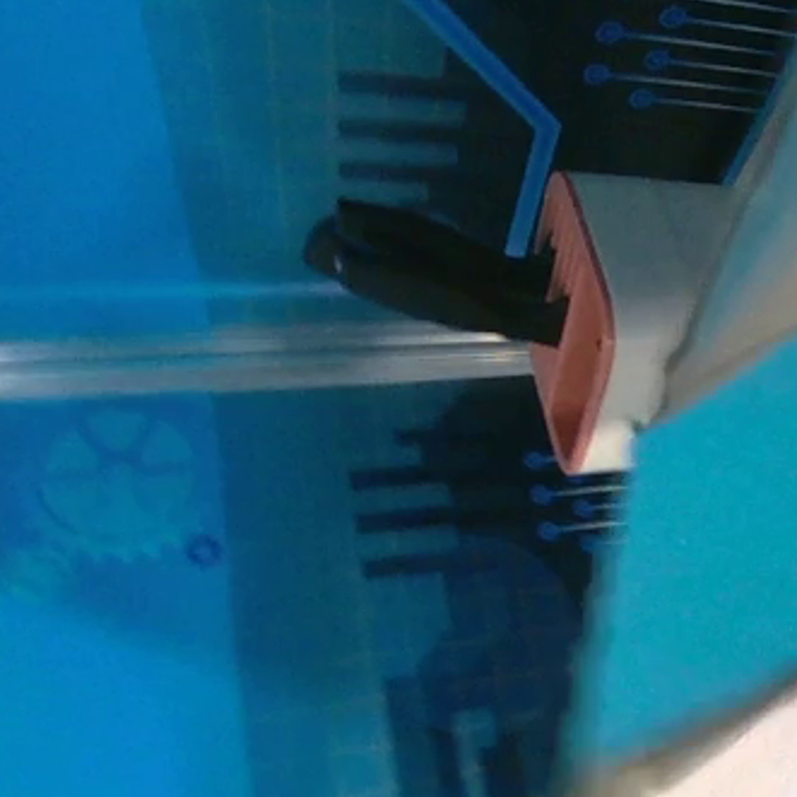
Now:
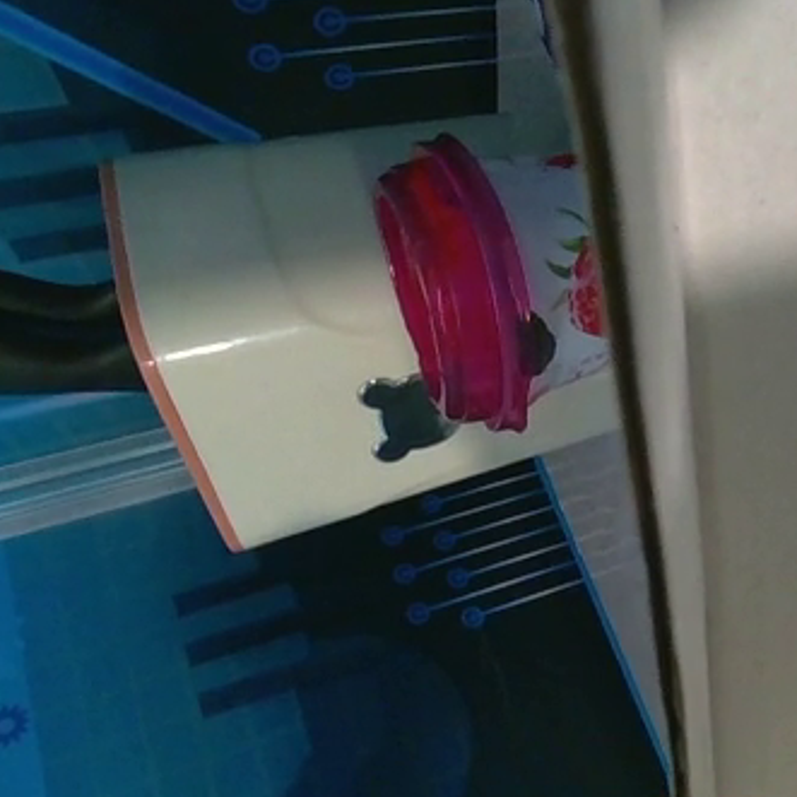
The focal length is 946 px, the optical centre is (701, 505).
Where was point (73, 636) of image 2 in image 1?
[264, 488]
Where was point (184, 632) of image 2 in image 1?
[356, 504]
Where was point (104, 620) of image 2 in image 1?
[291, 479]
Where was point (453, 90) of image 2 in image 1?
[716, 126]
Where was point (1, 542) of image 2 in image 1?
[211, 393]
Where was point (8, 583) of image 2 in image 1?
[214, 430]
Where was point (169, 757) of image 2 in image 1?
[334, 606]
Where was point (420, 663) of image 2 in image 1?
[544, 572]
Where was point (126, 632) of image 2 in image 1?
[308, 493]
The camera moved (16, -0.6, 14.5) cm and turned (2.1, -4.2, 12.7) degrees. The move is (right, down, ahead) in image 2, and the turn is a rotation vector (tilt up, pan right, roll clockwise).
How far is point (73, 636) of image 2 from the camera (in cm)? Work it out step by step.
Match in image 1: (264, 488)
Lens distortion: too large to triangulate
Depth by eye ≈ 70.3 cm
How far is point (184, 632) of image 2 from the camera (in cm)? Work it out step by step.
Match in image 1: (356, 504)
Lens distortion: small
Corrected for the turn = (356, 504) rotated by (-2.1, 4.2, -12.7) degrees = (443, 605)
Parallax in x = 443 − 184 = 259 px
Pixels from centre = 443 − 701 = -258 px
Depth = (focal length × move right − pixels from centre × move ahead) ÷ parallax = (946 × 16 − (-258) × 14.5) ÷ 259 = (15136 − (-3741)) ÷ 259 = 18877 ÷ 259 = 72.9 cm
